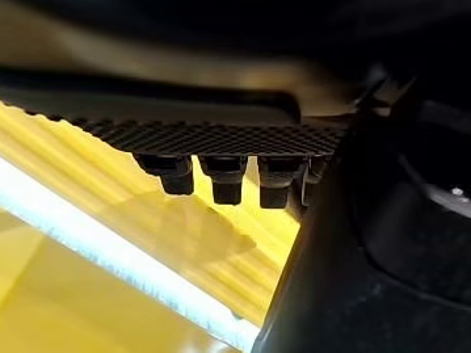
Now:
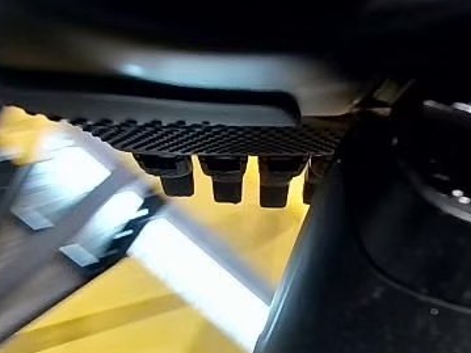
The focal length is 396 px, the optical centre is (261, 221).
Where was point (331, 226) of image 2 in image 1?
on the gripper
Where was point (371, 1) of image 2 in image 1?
on the gripper
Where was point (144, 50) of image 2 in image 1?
on the gripper
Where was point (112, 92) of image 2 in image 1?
on the gripper
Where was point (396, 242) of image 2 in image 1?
on the gripper
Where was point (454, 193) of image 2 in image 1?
on the gripper
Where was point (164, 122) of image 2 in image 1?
on the gripper
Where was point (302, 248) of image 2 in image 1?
on the gripper
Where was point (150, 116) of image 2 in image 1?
on the gripper
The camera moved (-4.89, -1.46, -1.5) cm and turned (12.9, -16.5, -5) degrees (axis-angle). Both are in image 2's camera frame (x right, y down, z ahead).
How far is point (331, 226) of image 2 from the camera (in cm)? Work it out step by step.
In image 1: it moves with the camera, so can't triangulate
Depth by eye ≈ 6.0 cm
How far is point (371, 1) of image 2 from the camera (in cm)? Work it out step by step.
In image 1: it moves with the camera, so can't triangulate
Depth by eye ≈ 4.4 cm
